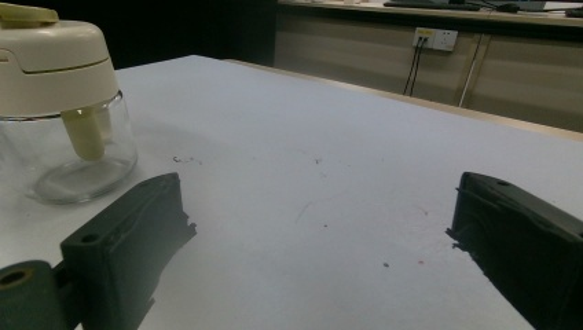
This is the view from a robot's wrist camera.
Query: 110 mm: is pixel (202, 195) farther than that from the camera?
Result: yes
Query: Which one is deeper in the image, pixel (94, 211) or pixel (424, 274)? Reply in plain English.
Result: As for pixel (424, 274) and pixel (94, 211), the farther away is pixel (94, 211).
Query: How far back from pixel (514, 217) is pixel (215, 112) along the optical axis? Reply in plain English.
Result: The distance from the camera to pixel (215, 112) exceeds that to pixel (514, 217) by 316 mm.
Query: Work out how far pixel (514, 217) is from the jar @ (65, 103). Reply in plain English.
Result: The estimated distance from the jar @ (65, 103) to pixel (514, 217) is 239 mm.
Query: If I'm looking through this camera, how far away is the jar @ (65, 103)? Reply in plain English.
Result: Judging by eye, the jar @ (65, 103) is 193 mm from the camera.
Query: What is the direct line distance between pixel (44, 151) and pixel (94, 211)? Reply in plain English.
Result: A straight line from pixel (44, 151) to pixel (94, 211) would be 50 mm long.
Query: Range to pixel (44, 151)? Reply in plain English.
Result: The camera sees pixel (44, 151) at a depth of 199 mm.
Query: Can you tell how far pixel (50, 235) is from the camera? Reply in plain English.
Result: From the lens, pixel (50, 235) is about 191 mm away.
